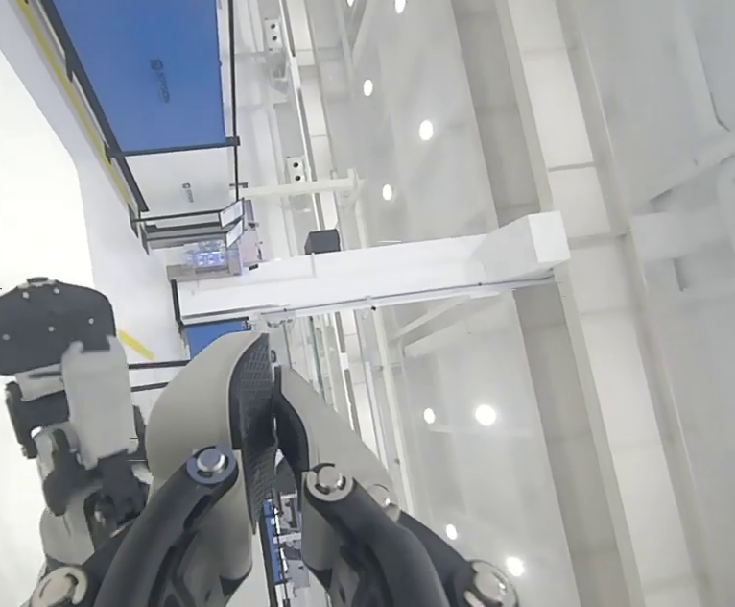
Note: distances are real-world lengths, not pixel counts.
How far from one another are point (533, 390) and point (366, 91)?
352.4 cm

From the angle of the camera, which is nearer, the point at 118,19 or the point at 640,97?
the point at 118,19

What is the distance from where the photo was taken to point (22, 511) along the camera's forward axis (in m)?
0.322

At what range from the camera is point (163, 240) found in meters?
3.632

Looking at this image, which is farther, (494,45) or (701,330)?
(494,45)

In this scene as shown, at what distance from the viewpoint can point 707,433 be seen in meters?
2.775

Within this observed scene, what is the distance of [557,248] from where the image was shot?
3.098m

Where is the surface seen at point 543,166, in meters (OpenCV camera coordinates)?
(1.054, -0.826, 3.157)

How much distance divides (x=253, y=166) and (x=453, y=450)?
11.694 feet

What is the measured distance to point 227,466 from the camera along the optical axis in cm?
8.2

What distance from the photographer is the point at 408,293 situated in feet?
12.187

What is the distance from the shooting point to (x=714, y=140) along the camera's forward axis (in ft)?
9.092

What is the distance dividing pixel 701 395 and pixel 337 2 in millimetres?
5012

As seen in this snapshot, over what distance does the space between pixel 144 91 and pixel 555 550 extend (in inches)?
167.61

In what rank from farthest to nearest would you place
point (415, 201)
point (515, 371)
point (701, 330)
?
point (415, 201) → point (515, 371) → point (701, 330)

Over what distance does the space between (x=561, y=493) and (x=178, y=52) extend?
3870mm

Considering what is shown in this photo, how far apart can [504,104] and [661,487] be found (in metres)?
2.799

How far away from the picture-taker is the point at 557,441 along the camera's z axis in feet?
11.408

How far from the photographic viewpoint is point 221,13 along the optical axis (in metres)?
2.391

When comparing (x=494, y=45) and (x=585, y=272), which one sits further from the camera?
(x=494, y=45)

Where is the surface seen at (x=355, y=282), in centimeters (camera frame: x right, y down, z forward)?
(-10.5, -15.6, 360.8)

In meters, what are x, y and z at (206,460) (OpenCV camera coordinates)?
(-0.033, 0.032, 0.082)

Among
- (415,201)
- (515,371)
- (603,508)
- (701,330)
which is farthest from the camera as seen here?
(415,201)
